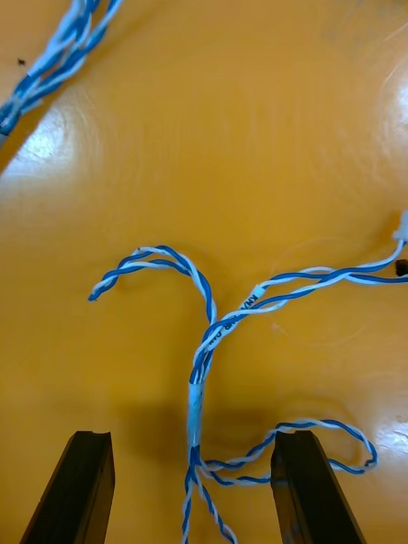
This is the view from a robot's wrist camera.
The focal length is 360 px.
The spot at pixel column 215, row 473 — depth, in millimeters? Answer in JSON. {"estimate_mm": 120}
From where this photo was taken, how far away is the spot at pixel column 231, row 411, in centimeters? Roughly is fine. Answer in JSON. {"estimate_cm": 11}
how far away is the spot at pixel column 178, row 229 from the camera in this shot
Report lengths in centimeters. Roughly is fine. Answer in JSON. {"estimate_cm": 10}
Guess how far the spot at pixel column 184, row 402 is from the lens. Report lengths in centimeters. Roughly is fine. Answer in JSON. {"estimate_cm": 11}
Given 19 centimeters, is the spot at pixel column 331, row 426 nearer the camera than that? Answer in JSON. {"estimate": true}
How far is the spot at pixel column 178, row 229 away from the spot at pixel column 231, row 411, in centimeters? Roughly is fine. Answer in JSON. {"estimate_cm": 6}
